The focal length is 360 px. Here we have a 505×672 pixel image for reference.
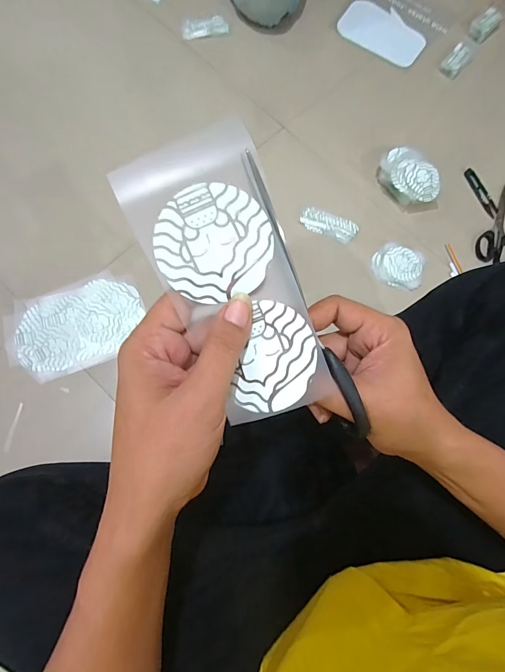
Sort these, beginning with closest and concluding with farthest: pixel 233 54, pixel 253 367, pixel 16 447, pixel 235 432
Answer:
pixel 253 367 < pixel 235 432 < pixel 16 447 < pixel 233 54

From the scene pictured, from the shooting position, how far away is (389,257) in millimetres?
669

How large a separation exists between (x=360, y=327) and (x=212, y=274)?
115 mm

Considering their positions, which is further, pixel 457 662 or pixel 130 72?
pixel 130 72

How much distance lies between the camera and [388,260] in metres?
0.668

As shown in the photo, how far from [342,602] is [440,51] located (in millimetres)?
1104

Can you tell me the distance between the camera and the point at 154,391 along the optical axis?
0.194 m

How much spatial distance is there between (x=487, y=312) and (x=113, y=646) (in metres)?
0.415

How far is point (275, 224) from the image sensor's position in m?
0.208

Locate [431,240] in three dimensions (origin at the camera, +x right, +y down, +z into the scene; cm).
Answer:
(35.1, -18.8, 70.0)

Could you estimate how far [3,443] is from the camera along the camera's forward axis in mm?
515

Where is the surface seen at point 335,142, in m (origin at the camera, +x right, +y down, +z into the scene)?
(0.173, -0.404, 0.742)

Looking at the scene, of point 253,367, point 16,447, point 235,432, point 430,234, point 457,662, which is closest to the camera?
point 253,367

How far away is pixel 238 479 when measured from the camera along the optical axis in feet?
1.468

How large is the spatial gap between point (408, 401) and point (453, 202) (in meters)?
0.659

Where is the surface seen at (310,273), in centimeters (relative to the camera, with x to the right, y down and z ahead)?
(10.9, -11.7, 67.0)

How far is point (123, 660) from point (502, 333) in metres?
0.420

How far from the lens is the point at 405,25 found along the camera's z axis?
85.8 centimetres

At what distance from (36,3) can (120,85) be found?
208 millimetres

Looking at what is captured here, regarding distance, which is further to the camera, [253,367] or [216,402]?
[253,367]

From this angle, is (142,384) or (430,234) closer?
(142,384)

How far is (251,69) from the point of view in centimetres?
77.6

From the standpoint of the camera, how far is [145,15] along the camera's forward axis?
30.16 inches
